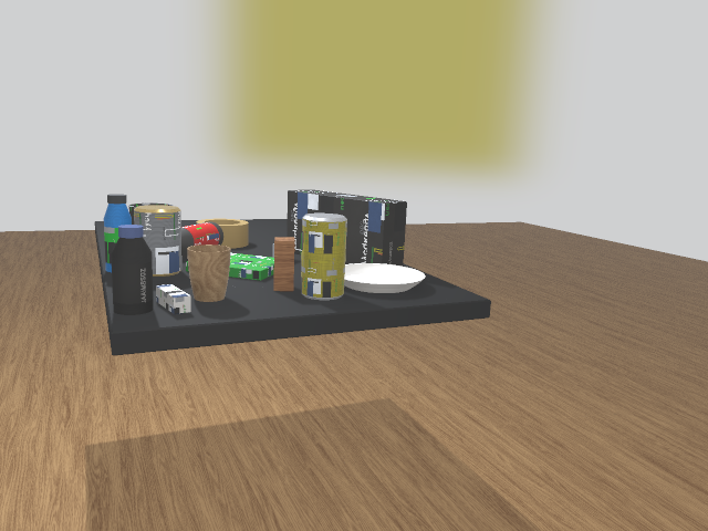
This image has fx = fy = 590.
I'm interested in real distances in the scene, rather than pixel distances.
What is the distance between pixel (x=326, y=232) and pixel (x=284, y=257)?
9.2 cm

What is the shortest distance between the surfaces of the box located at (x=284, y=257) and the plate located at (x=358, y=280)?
6.3 cm

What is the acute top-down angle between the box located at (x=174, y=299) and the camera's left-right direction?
53°

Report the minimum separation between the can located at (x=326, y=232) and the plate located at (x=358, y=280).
0.9 cm

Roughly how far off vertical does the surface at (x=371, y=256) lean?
0°

